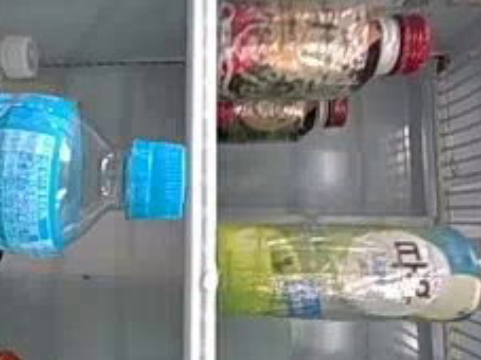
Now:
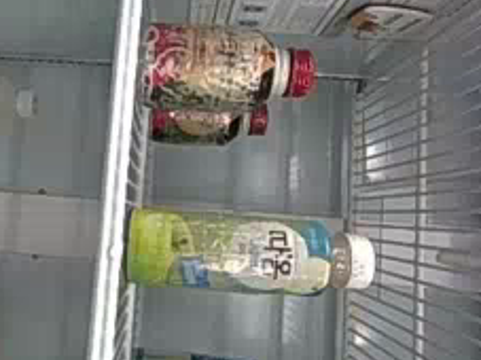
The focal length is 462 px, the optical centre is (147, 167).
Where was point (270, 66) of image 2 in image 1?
[376, 38]
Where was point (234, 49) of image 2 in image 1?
[331, 20]
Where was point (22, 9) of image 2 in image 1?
[59, 5]
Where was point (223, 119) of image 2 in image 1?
[296, 112]
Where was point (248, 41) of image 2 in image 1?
[348, 9]
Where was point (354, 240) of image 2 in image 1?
out of view
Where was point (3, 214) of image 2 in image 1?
hidden
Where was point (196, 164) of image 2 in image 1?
[256, 165]
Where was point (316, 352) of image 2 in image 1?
out of view
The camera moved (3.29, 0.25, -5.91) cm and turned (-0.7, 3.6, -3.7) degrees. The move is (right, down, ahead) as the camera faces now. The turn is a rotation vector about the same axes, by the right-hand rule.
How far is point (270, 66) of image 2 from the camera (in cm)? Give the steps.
Same point in image 1: (376, 38)
Lens distortion: small
Corrected for the turn = (376, 38) rotated by (0.7, -3.6, 3.7) degrees = (349, 49)
Shift in x = 349 − 270 = 79 px
Pixels from centre = 349 − 147 = 202 px
Depth = (focal length × move right − pixels from centre × move ahead) ÷ shift = (462 × 3.29 − 202 × (-5.91)) ÷ 79 = (1519.98 − (-1193.82)) ÷ 79 = 2713.8 ÷ 79 = 34.4 cm
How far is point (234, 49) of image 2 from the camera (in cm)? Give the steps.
Same point in image 1: (331, 20)
Lens distortion: small
Corrected for the turn = (331, 20) rotated by (0.7, -3.6, 3.7) degrees = (308, 28)
Shift in x = 308 − 234 = 74 px
Pixels from centre = 308 − 147 = 161 px
Depth = (focal length × move right − pixels from centre × move ahead) ÷ shift = (462 × 3.29 − 161 × (-5.91)) ÷ 74 = (1519.98 − (-951.51)) ÷ 74 = 2471.49 ÷ 74 = 33.4 cm
